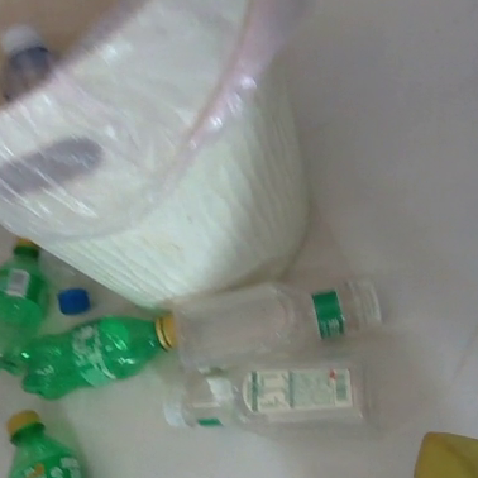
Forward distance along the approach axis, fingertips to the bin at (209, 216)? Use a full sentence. Depth-wise, along the approach, the bin at (209, 216) lies in front of the fingers by 24.0cm.
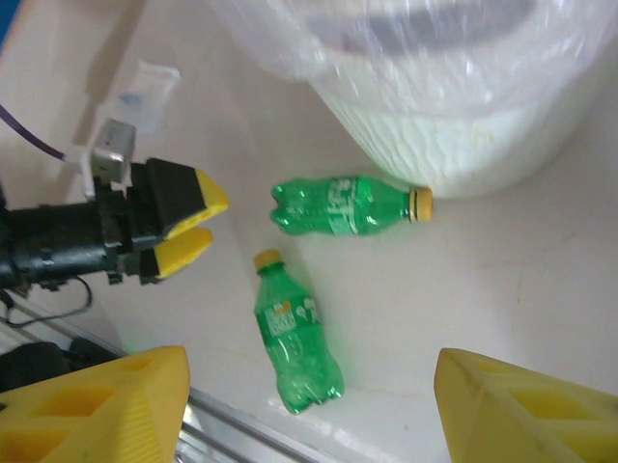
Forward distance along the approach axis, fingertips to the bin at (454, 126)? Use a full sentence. Depth-wise, along the approach, the bin at (454, 126) lies in front of the fingers by 15.8cm.
